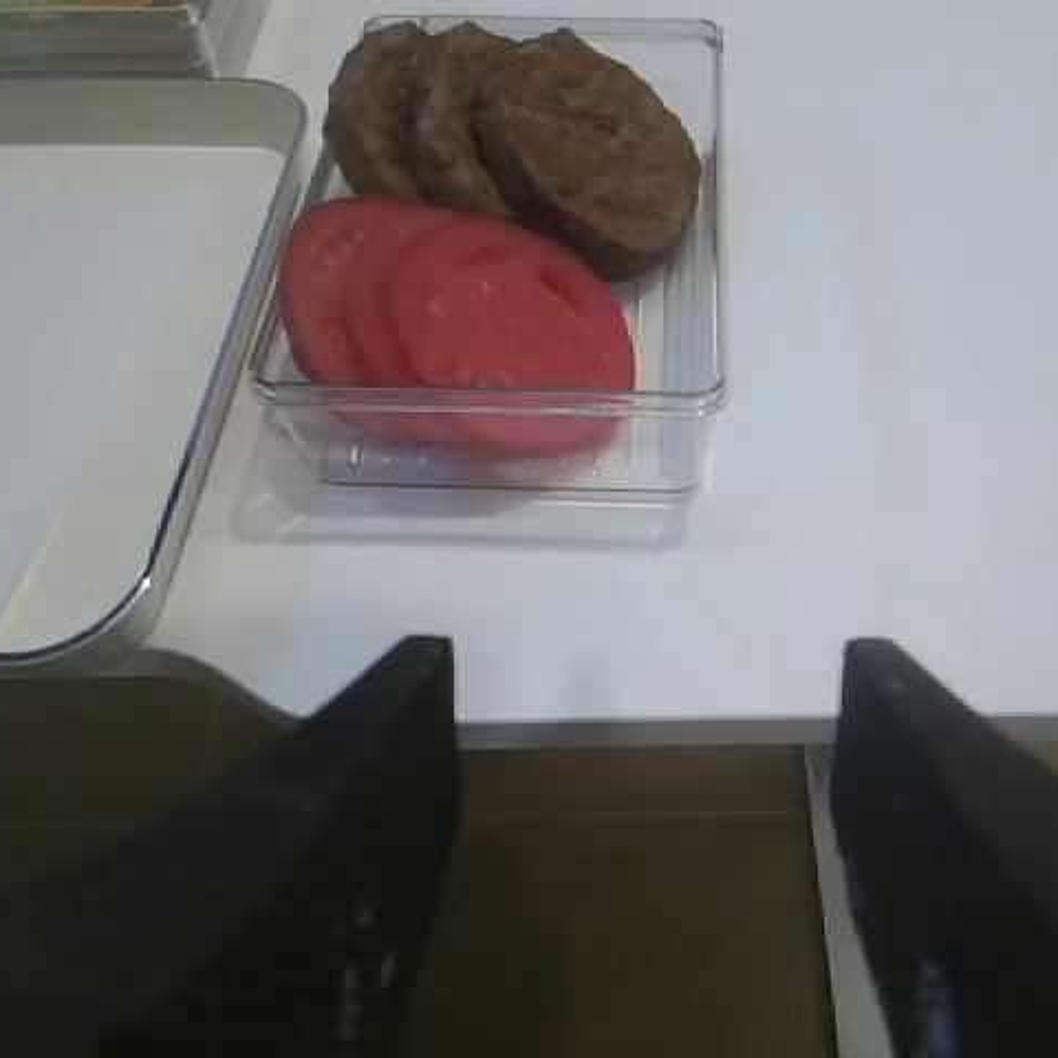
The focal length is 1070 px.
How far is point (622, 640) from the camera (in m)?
0.303
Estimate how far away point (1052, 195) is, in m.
0.421
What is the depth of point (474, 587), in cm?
31.1
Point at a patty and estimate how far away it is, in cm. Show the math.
Location: (594, 164)
Endpoints: (483, 82), (689, 222)
Size in pixels = √((689 − 483)² + (222 − 82)²) = 249 px
Real size ≈ 8.1 cm
Depth = focal length × real size / size in pixels = 1070 × 8.1 / 249 = 34.8 cm
